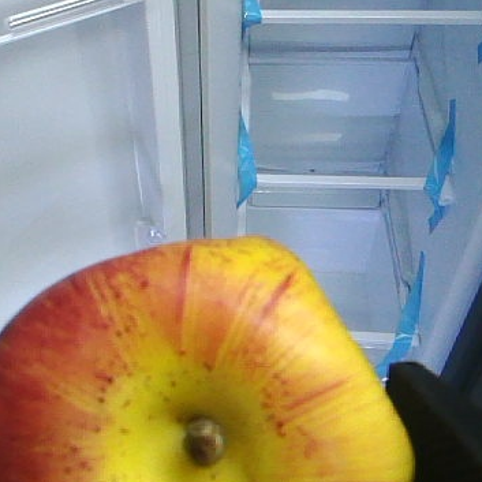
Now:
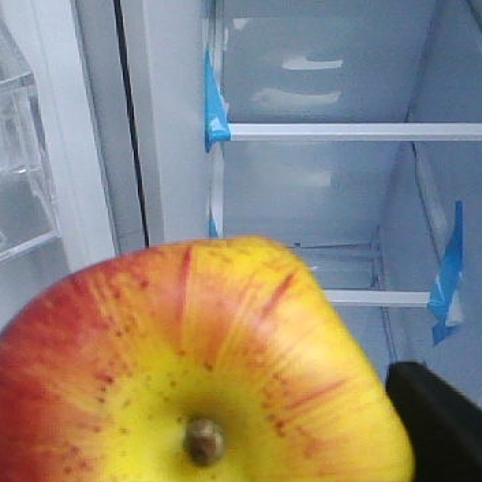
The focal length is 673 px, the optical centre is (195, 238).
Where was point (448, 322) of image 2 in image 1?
[441, 202]
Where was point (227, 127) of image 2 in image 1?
[259, 13]
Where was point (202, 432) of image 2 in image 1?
moved
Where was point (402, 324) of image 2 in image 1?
[404, 228]
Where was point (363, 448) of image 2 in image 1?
moved
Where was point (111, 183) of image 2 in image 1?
[176, 9]
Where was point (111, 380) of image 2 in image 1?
moved
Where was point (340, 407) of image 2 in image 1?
moved
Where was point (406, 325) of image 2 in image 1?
[407, 229]
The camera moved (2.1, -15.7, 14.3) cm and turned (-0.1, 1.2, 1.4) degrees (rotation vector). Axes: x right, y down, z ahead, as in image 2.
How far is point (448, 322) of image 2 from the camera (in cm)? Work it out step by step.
In image 1: (441, 202)
Lens distortion: small
Without the rotation = (441, 202) rotated by (0.1, -1.2, -1.4) degrees = (424, 195)
Shift in y = 195 - 322 = -127 px
Pixels from centre = 195 - 238 = -43 px
Depth = (focal length · move down - pixels from centre · move ahead) / shift = (673 · (-15.7) - (-43) · 14.3) / (-127) = (-10566.1 - (-614.9)) / (-127) = -9951.2 / (-127) = 78.4 cm
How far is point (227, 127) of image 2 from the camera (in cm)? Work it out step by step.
In image 1: (259, 13)
Lens distortion: small
Without the rotation = (259, 13) rotated by (0.1, -1.2, -1.4) degrees = (239, 11)
Shift in y = 11 - 127 = -116 px
Pixels from centre = 11 - 238 = -227 px
Depth = (focal length · move down - pixels from centre · move ahead) / shift = (673 · (-15.7) - (-227) · 14.3) / (-116) = (-10566.1 - (-3246.1)) / (-116) = -7320 / (-116) = 63.1 cm
